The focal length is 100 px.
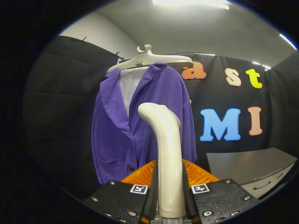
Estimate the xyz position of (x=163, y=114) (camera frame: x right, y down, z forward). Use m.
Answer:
(0.020, 0.004, 0.148)

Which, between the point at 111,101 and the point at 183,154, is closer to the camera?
the point at 183,154

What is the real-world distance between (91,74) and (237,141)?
1478mm

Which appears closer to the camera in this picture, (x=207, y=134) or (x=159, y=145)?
(x=159, y=145)

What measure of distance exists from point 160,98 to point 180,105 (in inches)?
2.38

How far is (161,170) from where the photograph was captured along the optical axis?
0.10m

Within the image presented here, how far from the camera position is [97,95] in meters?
0.38

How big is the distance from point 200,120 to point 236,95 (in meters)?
0.44

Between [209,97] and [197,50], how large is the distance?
248.3cm

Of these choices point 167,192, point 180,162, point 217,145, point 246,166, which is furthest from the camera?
point 217,145

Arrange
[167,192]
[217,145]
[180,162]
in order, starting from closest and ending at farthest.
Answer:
[167,192] → [180,162] → [217,145]

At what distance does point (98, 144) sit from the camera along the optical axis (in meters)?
0.34

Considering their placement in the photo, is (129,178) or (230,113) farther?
(230,113)

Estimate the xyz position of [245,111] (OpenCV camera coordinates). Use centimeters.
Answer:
(81.2, -2.0, 58.4)

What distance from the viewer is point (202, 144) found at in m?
0.70

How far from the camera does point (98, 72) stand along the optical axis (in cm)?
89.7

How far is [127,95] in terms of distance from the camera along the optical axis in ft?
1.10

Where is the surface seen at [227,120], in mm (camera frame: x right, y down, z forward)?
(622, 76, 650)

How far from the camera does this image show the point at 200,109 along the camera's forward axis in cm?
76.0

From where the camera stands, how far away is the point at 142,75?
0.32 meters

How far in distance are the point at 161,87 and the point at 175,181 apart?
26.1cm

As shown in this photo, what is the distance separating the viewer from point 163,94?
0.28 meters

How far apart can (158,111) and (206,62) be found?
3.391ft
